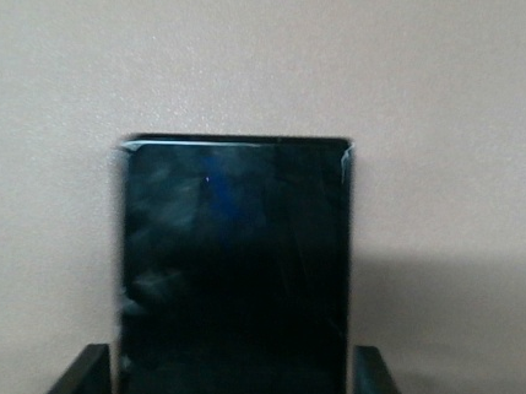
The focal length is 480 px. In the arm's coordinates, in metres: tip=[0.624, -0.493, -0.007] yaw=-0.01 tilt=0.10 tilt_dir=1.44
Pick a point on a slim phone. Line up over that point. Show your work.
Slim phone: at (236, 301)
Going straight down, the gripper lands at: (232, 361)
Gap right in the image ≈ 0.003 m
Gap up in the image ≈ 0.026 m
Image right, in the arm's axes = (cos(yaw), sin(yaw)) = (cos(-0.01), sin(-0.01)) = (1.000, -0.010)
Image up, in the arm's axes = (-sin(yaw), cos(yaw)) = (0.010, 1.000)
Move = gap right × image right + gap up × image up = 0.003 × (1.000, -0.010) + 0.026 × (0.010, 1.000) = (0.003, 0.026) m
Target = tip + move = (0.624, -0.493) + (0.003, 0.026) = (0.627, -0.467) m
Distance to move = √(0.003² + 0.026²) = 0.026 m
Lined up already (within 0.02 m)? 0.026 ≥ 0.02, so no
